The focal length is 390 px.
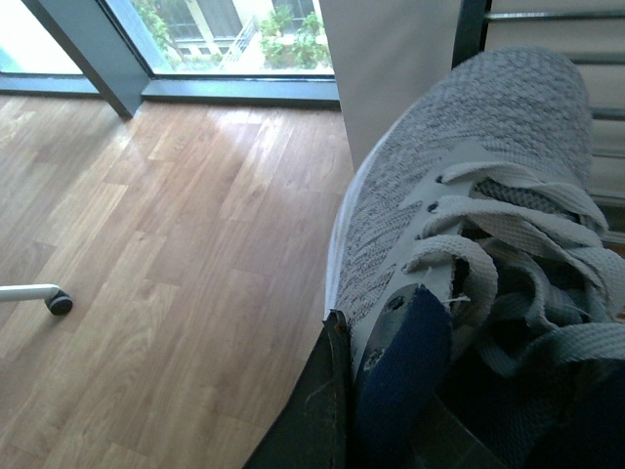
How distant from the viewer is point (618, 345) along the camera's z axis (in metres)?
0.075

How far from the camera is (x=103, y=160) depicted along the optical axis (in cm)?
129.6

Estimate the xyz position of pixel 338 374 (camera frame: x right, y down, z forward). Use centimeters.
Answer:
(0.5, 2.4, 6.9)

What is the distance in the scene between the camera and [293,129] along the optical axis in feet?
3.811

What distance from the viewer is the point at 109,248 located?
3.547 ft

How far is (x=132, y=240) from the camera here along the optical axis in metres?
1.078

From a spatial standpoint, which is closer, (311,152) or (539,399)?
(539,399)

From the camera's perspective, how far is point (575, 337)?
3.17 inches

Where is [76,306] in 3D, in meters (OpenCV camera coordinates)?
(-0.609, 0.172, 0.999)

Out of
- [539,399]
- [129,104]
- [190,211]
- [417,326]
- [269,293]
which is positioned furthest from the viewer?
[129,104]

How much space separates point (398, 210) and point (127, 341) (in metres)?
0.951

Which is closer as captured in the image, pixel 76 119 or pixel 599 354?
pixel 599 354

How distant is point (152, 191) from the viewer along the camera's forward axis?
1.164 meters

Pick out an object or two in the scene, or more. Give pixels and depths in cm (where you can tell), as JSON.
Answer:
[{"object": "chair caster", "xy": [59, 304], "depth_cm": 97.3}, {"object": "floor-level window", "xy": [234, 39]}, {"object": "grey knit sneaker", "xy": [469, 176], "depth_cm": 10.8}]

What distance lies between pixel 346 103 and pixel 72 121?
1.277 m

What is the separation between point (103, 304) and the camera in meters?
0.984

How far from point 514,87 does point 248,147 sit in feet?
3.552

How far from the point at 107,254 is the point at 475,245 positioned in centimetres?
115.7
